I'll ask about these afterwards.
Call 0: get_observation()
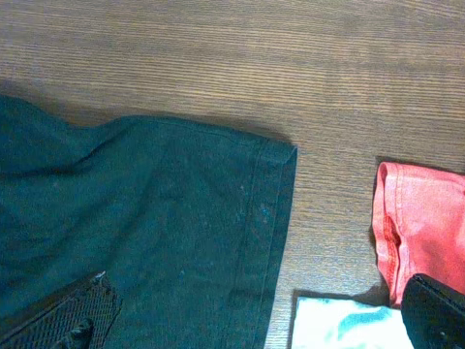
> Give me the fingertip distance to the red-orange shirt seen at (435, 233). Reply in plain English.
The red-orange shirt seen at (435, 233) lies roughly 0.224 m from the fingertips.
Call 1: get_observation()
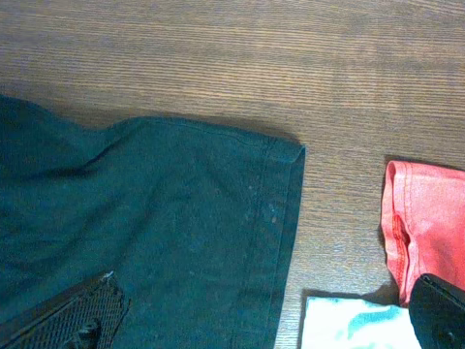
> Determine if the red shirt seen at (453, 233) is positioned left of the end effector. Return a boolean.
false
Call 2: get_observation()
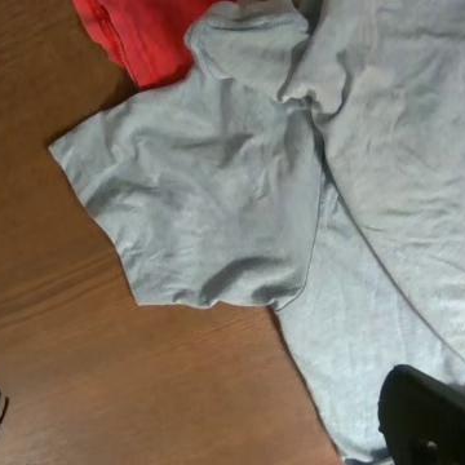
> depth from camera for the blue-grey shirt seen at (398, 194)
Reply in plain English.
The camera is separated from the blue-grey shirt seen at (398, 194) by 0.294 m.
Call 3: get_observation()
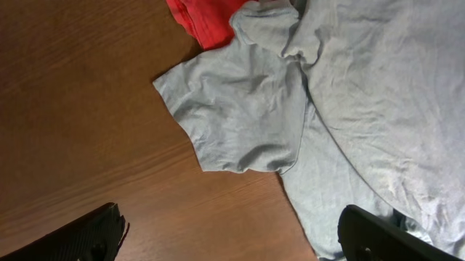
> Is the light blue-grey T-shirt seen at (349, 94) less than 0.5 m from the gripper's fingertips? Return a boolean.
true
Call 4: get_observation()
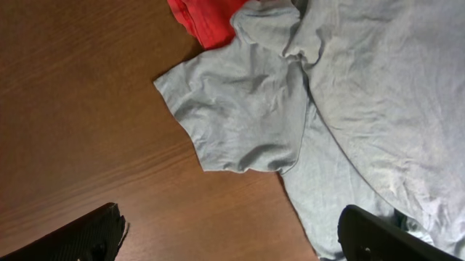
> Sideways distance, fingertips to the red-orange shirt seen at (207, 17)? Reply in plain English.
The lateral shift required before the jaws line up with the red-orange shirt seen at (207, 17) is 0.028 m to the left.
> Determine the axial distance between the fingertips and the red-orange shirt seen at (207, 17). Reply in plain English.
Moving straight along its axis, the tool tip reaches the level of the red-orange shirt seen at (207, 17) after 0.226 m.
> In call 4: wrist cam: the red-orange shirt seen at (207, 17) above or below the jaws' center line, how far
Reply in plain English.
The gripper's vertical error to the red-orange shirt seen at (207, 17), expressed in its own frame, is 0.076 m up.
